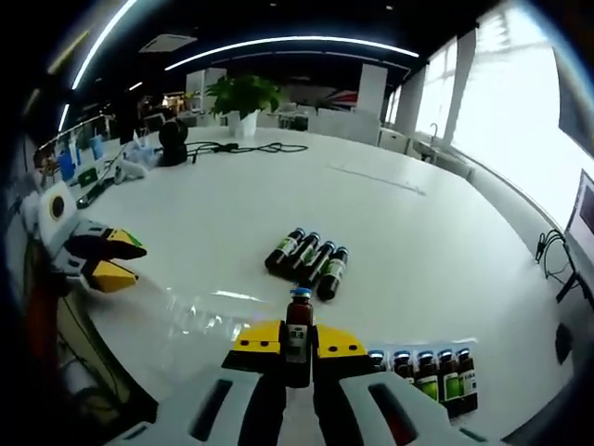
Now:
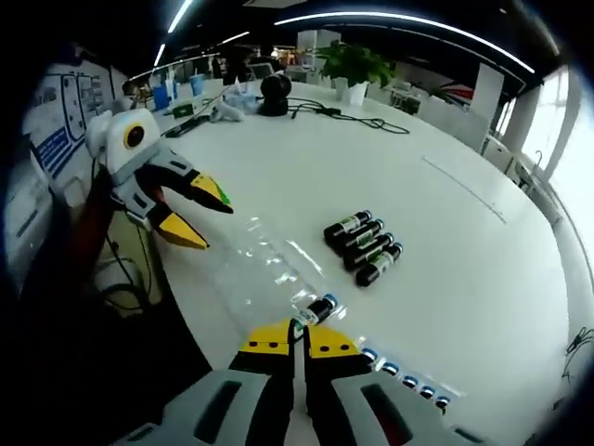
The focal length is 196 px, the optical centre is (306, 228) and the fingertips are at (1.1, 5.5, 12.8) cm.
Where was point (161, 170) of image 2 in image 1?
[83, 238]
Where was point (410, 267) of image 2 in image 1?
[361, 264]
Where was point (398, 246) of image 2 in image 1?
[343, 250]
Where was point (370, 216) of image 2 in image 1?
[303, 233]
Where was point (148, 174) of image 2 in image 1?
[74, 243]
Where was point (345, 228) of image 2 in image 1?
[285, 251]
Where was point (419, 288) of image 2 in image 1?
[379, 278]
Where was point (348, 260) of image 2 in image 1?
[302, 281]
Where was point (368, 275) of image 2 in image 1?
[329, 286]
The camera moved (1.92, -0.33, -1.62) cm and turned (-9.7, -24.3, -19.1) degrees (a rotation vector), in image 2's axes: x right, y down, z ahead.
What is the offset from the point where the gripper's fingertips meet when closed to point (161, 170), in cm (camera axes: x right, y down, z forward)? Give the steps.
In image 1: (83, 238)
Lens distortion: too large to triangulate
Depth ≈ 17.1 cm
Right of the camera ≈ -16.5 cm
Down from the camera ≈ -6.6 cm
From the fingertips = (right, down, depth) - fingertips = (-16.5, -6.6, 17.1) - (1.1, 5.5, 12.8) = (-17.6, -12.1, 4.3) cm
Between the fingers? no
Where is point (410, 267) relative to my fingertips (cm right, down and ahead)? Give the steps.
In image 1: (361, 264)
Lens distortion: too large to triangulate
Depth ≈ 20.6 cm
Right of the camera ≈ 12.3 cm
Down from the camera ≈ 4.7 cm
From the fingertips = (right, down, depth) - fingertips = (12.3, 4.7, 20.6) - (1.1, 5.5, 12.8) = (11.2, -0.8, 7.8) cm
Between the fingers? no
